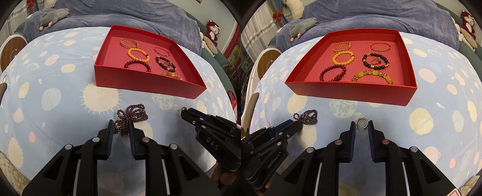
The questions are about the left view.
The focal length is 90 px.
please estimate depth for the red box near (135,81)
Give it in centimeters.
14.6cm
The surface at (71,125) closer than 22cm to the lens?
Yes
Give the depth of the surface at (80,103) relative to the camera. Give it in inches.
5.5in
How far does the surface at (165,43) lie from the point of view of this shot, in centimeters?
28.6cm
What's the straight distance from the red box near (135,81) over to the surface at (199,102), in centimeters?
19.7cm
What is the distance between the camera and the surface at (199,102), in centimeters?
18.5cm
